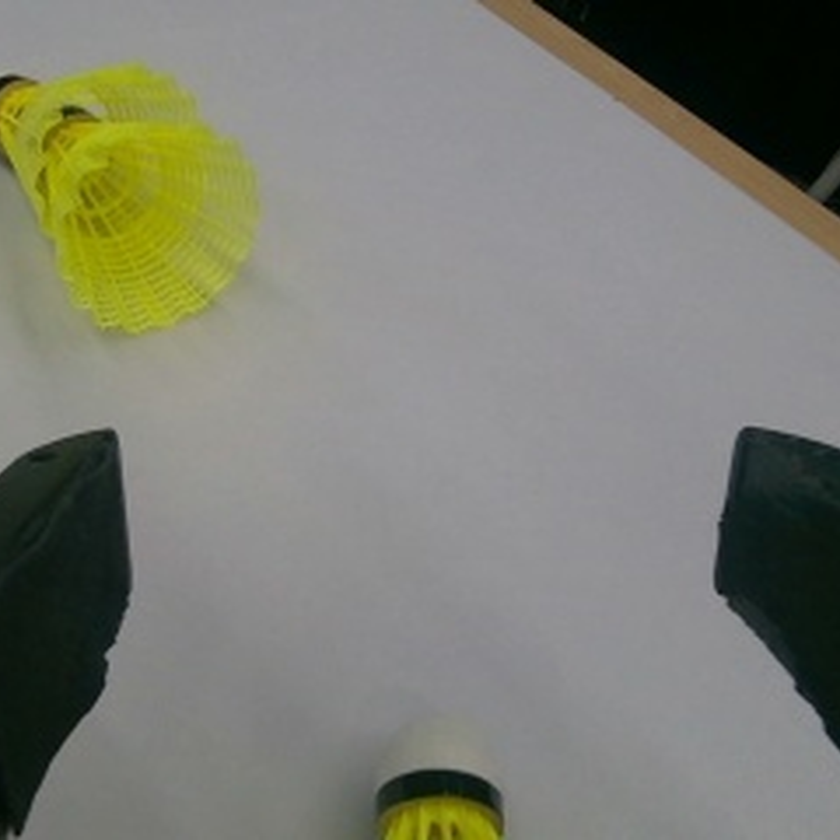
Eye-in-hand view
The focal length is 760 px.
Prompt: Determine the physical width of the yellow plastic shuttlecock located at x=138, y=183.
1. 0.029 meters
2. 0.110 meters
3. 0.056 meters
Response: 3

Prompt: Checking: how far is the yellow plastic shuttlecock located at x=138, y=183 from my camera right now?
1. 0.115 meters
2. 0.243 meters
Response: 2

